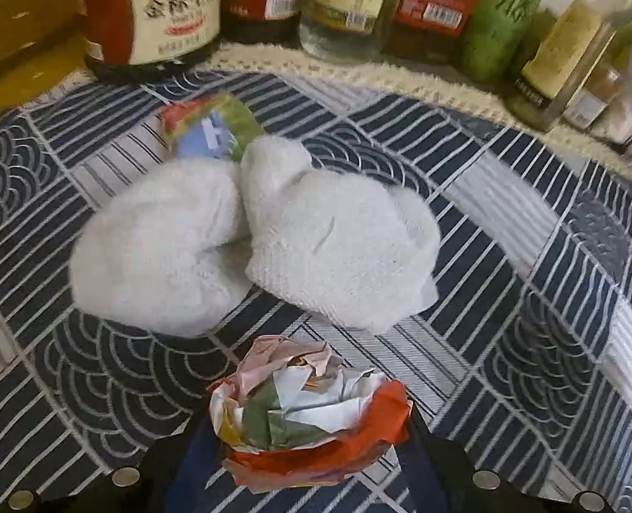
[INFO] range to the spot at x=22, y=266: 147 millimetres
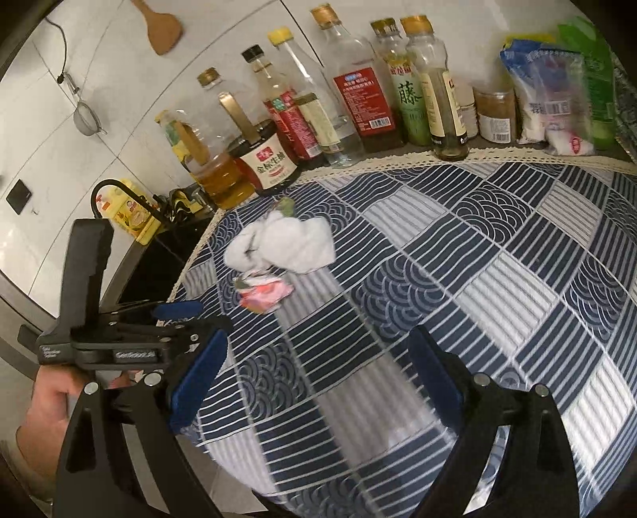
[INFO] range to the spot at x=524, y=271: 157 millimetres
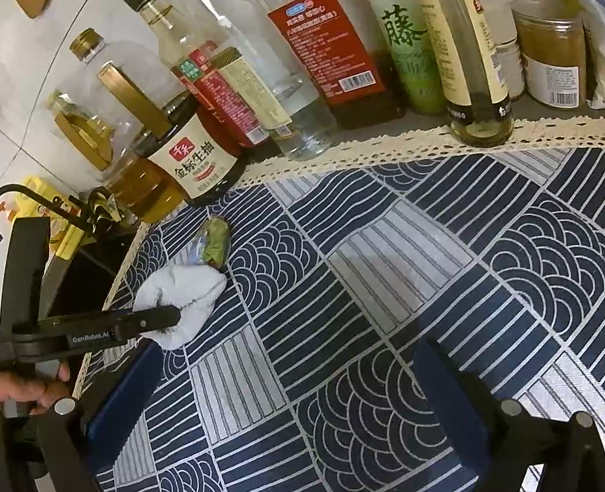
[INFO] range to the spot at x=359, y=347: 174 millimetres
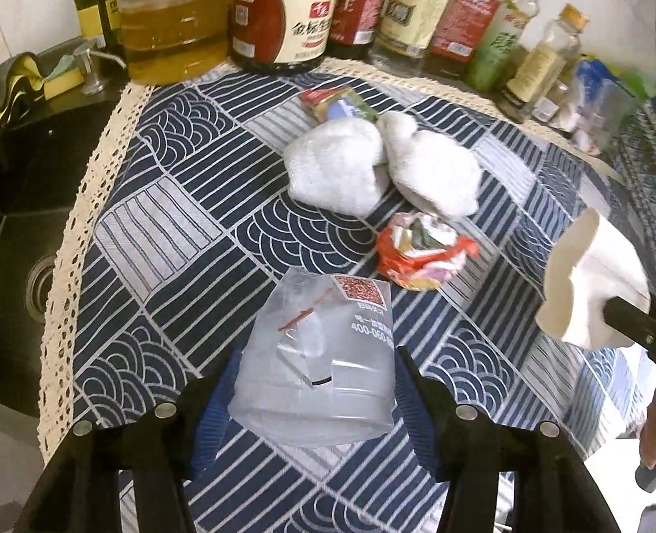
[INFO] range to the spot at x=481, y=305: 203 millimetres
